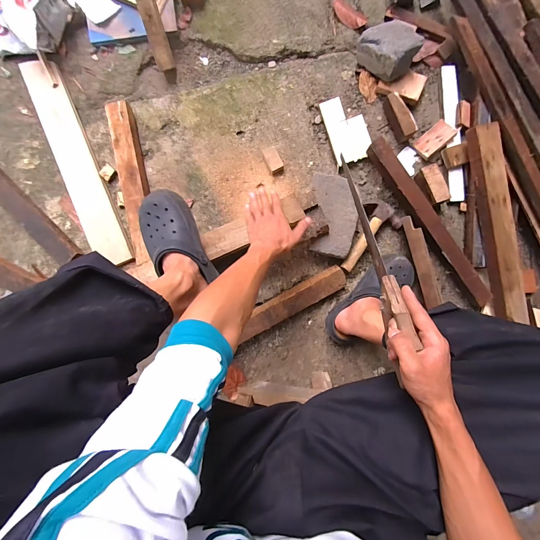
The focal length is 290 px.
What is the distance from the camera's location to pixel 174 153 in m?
0.811

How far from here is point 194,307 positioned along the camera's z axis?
0.339 meters

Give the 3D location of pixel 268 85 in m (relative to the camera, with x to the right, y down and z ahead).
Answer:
(-0.003, -0.513, 0.801)

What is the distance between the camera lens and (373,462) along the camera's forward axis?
0.395 m

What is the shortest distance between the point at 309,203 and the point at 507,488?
56.3 centimetres

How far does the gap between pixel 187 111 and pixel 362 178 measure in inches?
20.82

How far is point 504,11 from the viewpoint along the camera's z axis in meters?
0.674

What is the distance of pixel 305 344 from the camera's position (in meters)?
0.807

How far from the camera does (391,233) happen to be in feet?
2.614

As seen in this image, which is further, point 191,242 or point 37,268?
point 37,268

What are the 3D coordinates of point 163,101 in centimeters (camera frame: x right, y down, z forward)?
(-30.3, -47.9, 82.1)

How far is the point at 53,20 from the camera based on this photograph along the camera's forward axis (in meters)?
0.771

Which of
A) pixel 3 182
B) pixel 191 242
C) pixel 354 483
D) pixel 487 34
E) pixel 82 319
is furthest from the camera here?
pixel 3 182

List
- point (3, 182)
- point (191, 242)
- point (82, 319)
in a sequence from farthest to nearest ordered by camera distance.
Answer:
point (3, 182)
point (191, 242)
point (82, 319)

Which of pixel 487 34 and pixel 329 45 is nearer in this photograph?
pixel 487 34

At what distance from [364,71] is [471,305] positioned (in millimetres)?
685

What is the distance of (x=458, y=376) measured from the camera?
42.7 cm

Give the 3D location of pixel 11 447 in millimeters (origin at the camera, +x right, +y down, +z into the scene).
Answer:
(-183, 126, 204)

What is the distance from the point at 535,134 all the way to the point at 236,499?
92.9 cm

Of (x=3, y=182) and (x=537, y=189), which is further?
(x=3, y=182)

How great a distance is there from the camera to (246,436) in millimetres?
375

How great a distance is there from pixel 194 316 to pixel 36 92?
93.8 centimetres

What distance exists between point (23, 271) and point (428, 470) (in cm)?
104.0
